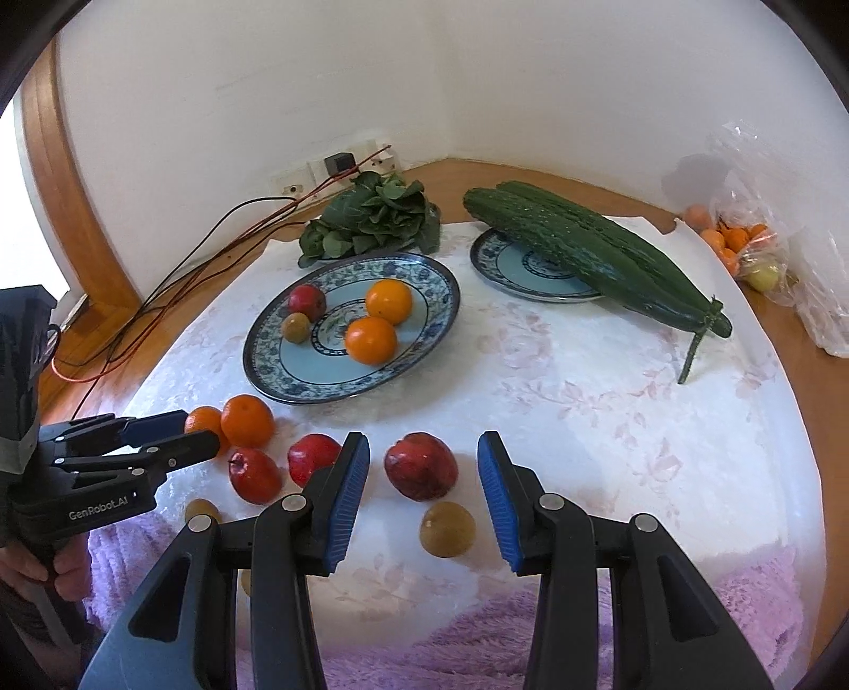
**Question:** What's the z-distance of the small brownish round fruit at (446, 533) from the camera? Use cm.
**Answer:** 11.8 cm

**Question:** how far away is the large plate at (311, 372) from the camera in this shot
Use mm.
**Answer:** 223 mm

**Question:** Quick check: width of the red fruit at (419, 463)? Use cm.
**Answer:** 3.3 cm

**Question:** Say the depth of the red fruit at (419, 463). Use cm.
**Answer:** 13.6 cm

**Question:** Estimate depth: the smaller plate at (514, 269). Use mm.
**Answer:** 269 mm

